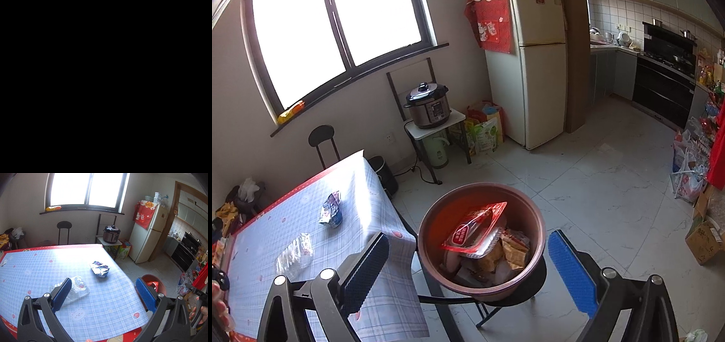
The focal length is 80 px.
sensor-to-spot at pixel (x=108, y=321) distance (inches) ... 10
the crumpled silver-blue wrapper near (x=100, y=269) range from camera (inches) ... 17
the crumpled silver-blue wrapper near (x=100, y=269)–the worktop near (x=39, y=264) distance (inches) ... 16
